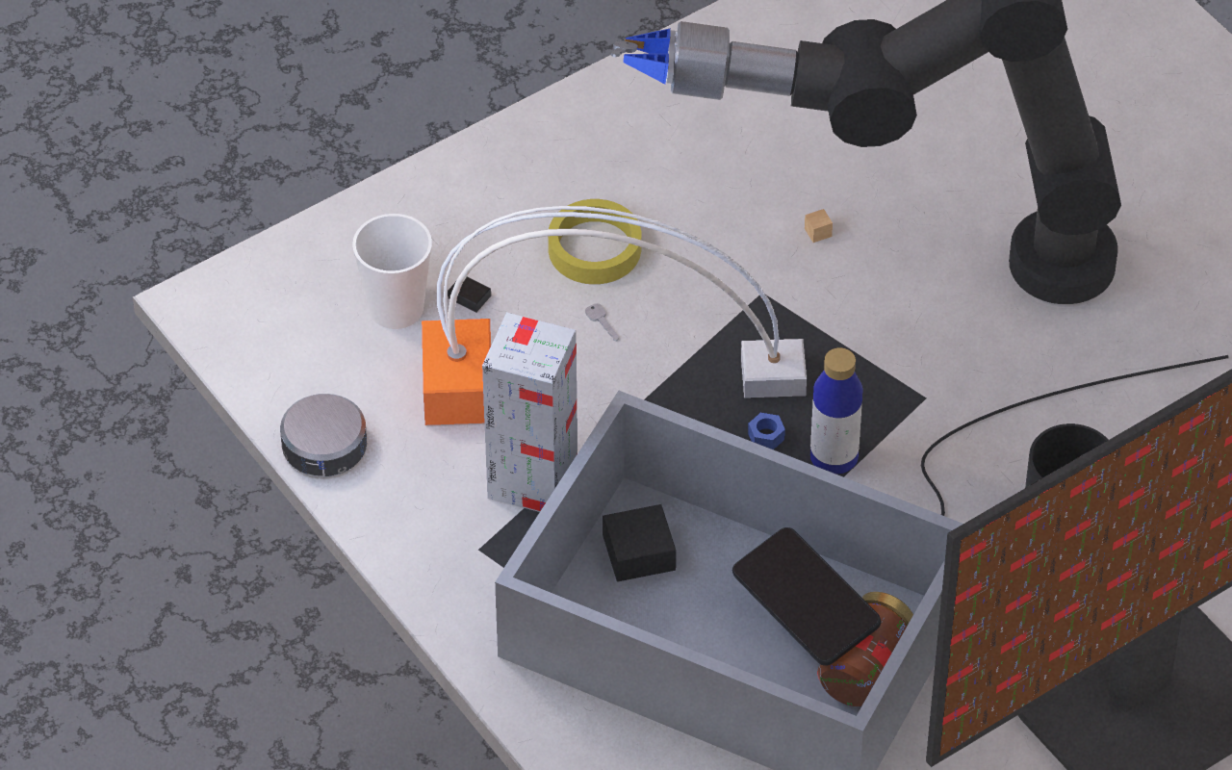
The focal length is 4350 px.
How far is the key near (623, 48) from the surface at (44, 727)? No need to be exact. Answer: About 1.3 metres apart.
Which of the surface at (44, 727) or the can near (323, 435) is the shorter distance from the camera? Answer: The can near (323, 435), I think.
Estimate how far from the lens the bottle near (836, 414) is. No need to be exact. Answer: Depth: 4.2 metres.
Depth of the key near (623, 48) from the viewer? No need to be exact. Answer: About 4.2 metres from the camera.
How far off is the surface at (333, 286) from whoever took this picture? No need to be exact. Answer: 4.5 metres from the camera.
